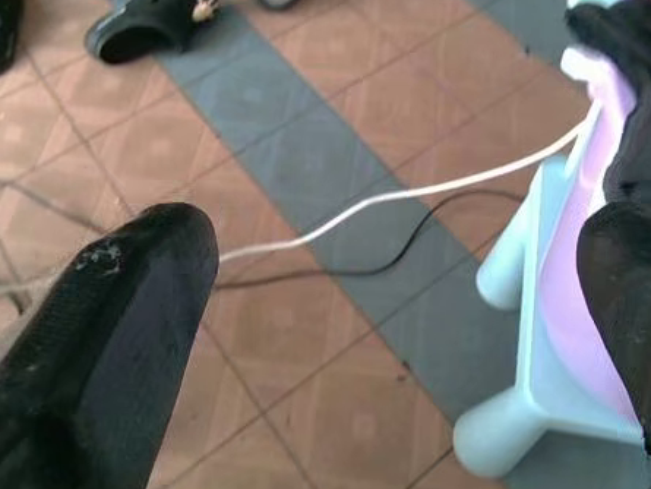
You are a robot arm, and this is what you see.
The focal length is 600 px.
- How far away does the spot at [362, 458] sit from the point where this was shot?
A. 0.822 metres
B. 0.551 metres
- A
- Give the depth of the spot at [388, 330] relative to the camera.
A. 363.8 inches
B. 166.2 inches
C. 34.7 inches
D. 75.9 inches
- C
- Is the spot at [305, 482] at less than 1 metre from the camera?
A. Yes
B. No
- A
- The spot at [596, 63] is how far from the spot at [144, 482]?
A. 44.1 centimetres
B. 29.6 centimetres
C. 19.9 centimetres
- B
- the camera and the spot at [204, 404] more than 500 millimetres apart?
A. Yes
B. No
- A
